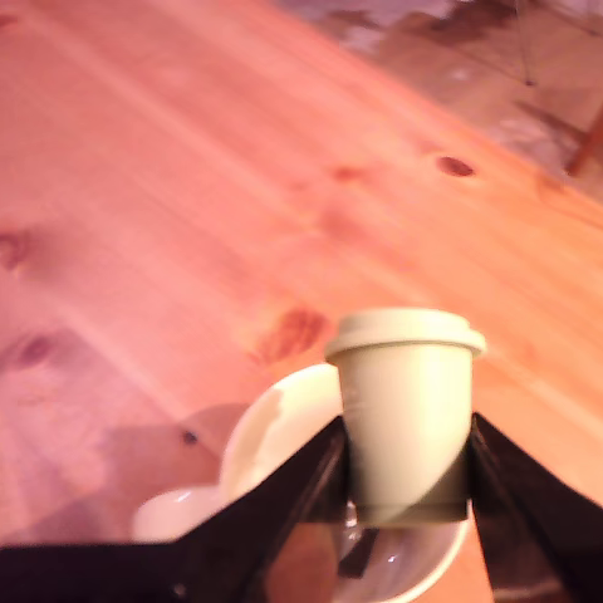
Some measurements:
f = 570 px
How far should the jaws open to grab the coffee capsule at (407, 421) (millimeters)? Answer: 27 mm, roughly.
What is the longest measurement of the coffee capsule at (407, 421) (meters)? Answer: Around 0.043 m, longest side.
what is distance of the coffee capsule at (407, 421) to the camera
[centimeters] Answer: Maybe 11.3 cm.
